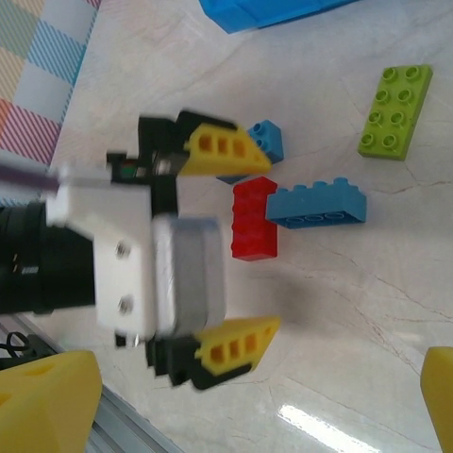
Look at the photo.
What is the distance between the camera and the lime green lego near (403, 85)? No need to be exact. About 10 inches
